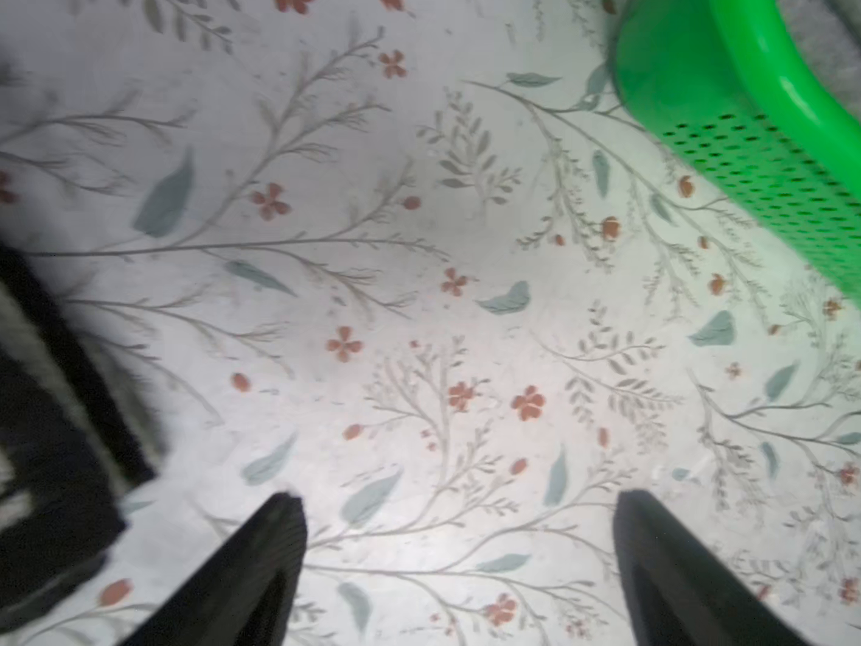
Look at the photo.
Aim at the green basket at pixel [717, 84] image vertical direction: Up.
gripper approach offset of the green basket at pixel [717, 84]: 9.7 cm.
hand lateral shift for the green basket at pixel [717, 84]: Right 9.4 cm.
